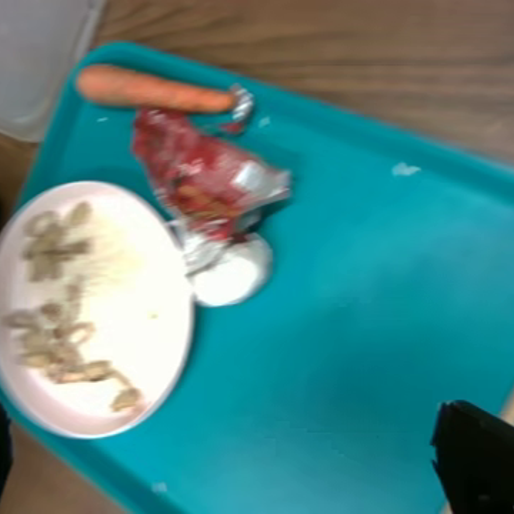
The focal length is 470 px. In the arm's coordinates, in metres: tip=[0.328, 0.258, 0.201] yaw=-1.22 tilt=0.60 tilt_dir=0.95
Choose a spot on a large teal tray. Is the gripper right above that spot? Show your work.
Large teal tray: at (434, 257)
Going straight down, the gripper lands at: (344, 329)
Error right in the image ≈ 0.052 m
Error up in the image ≈ 0.044 m
Image right, in the arm's axes = (cos(yaw), sin(yaw)) = (cos(-1.22), sin(-1.22)) = (0.344, -0.939)
Image up, in the arm's axes = (-sin(yaw), cos(yaw)) = (0.939, 0.344)
Move = error right × image right + error up × image up = 0.052 × (0.344, -0.939) + 0.044 × (0.939, 0.344) = (0.059, -0.034) m
Target = tip + move = (0.328, 0.258) + (0.059, -0.034) = (0.387, 0.224) m
Length of the move = √(0.059² + (-0.034)²) = 0.068 m
Lined up (within 0.02 m)? 0.068 ≥ 0.02, so no
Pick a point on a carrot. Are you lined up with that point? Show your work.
Carrot: at (117, 86)
Going straight down, the gripper lands at: (344, 329)
Error right in the image ≈ -0.154 m
Error up in the image ≈ 0.170 m
Image right, in the arm's axes = (cos(yaw), sin(yaw)) = (cos(-1.22), sin(-1.22)) = (0.344, -0.939)
Image up, in the arm's axes = (-sin(yaw), cos(yaw)) = (0.939, 0.344)
Move = error right × image right + error up × image up = -0.154 × (0.344, -0.939) + 0.170 × (0.939, 0.344) = (0.107, 0.203) m
Target = tip + move = (0.328, 0.258) + (0.107, 0.203) = (0.435, 0.461) m
Length of the move = √(0.107² + 0.203²) = 0.229 m
Lined up (within 0.02 m)? 0.229 ≥ 0.02, so no
